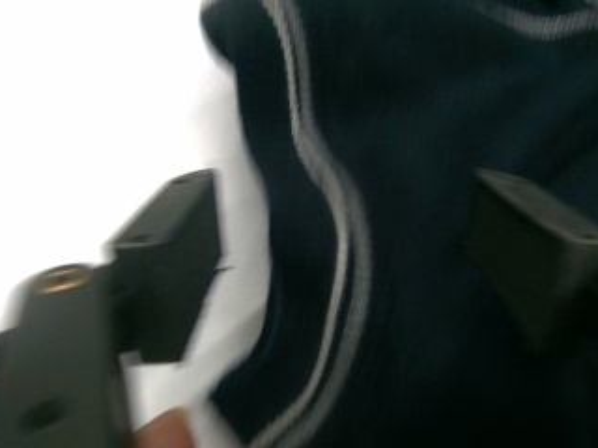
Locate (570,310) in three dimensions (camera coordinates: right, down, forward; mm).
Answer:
(54, 17, 76)

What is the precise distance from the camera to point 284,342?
0.397 feet

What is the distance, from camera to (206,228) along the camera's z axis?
0.329 ft

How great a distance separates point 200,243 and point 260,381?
1.85 inches

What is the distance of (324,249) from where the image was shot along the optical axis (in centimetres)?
12.9

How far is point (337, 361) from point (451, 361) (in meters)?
0.031

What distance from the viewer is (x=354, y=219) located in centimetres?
13.0

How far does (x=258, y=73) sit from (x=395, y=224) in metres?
0.078

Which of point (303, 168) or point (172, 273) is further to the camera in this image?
point (303, 168)

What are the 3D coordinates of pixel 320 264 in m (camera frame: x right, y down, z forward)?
(0.007, 0.013, 0.128)

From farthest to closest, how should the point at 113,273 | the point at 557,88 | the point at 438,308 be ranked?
the point at 557,88, the point at 438,308, the point at 113,273

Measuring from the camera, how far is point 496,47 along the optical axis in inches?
6.29

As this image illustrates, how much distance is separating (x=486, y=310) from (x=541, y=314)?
3.2cm

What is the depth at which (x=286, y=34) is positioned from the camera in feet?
0.477

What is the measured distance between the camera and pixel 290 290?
0.129 meters

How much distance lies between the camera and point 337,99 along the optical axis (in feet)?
0.496

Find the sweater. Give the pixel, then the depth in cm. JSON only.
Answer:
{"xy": [415, 187], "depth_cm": 13.3}

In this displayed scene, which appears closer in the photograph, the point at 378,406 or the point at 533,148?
the point at 378,406
